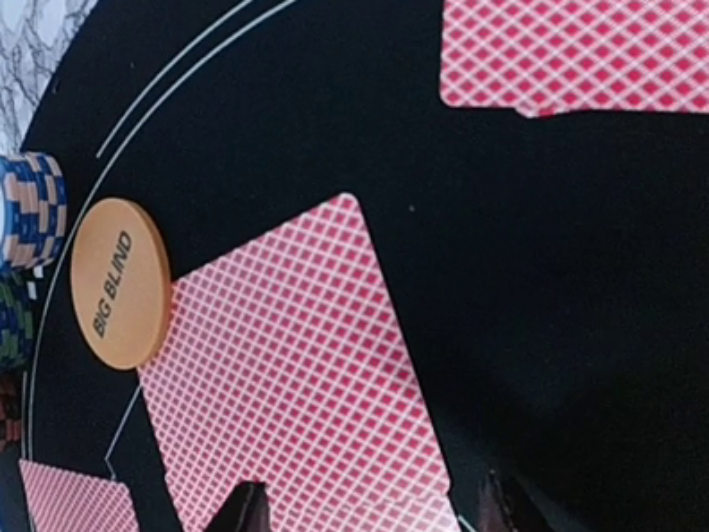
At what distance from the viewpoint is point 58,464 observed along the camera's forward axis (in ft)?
0.680

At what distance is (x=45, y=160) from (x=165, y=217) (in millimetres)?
66

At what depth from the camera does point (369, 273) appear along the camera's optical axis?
0.121m

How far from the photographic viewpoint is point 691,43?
0.083m

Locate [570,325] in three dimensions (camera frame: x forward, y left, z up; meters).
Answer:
(0.099, -0.036, -0.010)

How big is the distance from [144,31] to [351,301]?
0.101 m

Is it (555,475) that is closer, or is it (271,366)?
(555,475)

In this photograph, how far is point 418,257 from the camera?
0.378ft

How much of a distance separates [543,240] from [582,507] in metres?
0.048

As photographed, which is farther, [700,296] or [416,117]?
[416,117]

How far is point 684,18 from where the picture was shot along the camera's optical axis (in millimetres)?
83

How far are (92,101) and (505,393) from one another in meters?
0.149

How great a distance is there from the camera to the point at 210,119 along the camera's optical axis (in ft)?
0.475

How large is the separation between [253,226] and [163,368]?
5.2 centimetres

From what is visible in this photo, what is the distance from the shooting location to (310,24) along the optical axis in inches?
4.95

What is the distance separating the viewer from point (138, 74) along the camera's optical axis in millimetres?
161

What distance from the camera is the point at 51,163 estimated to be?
0.619ft

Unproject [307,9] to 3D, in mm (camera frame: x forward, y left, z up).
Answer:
(126, 11, 56)

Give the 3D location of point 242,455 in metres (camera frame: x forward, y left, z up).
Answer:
(0.146, 0.027, -0.047)

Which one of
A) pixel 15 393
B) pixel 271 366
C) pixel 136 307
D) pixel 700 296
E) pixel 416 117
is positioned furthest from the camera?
pixel 15 393

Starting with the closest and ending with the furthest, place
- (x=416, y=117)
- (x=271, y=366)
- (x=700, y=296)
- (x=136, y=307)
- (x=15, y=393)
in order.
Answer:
(x=700, y=296) → (x=416, y=117) → (x=271, y=366) → (x=136, y=307) → (x=15, y=393)
